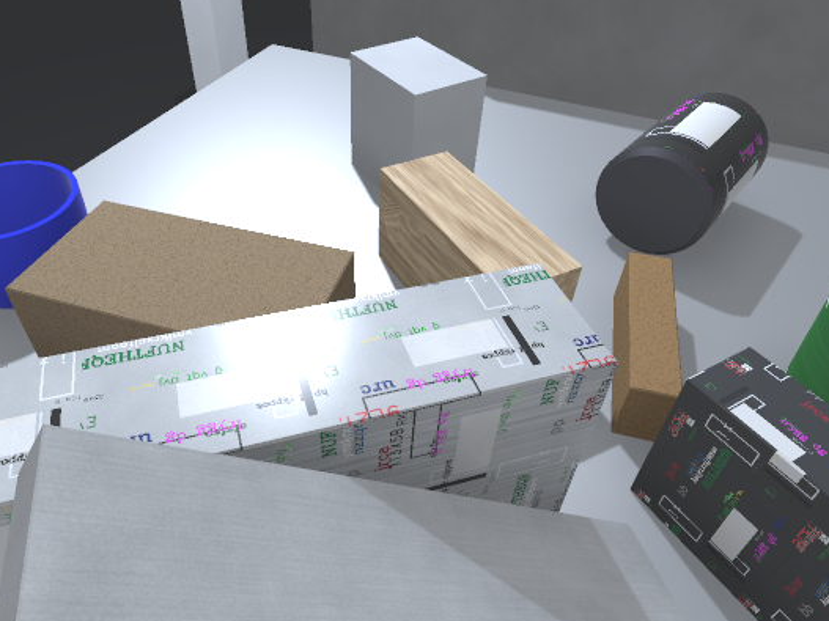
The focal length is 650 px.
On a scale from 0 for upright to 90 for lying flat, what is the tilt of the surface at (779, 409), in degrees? About 90 deg
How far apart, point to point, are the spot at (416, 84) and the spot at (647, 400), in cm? About 24.3 centimeters
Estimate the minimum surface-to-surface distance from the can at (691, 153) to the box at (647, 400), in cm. About 4.0 centimeters
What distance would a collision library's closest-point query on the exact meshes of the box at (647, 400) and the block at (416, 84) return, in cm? About 14.1 centimeters
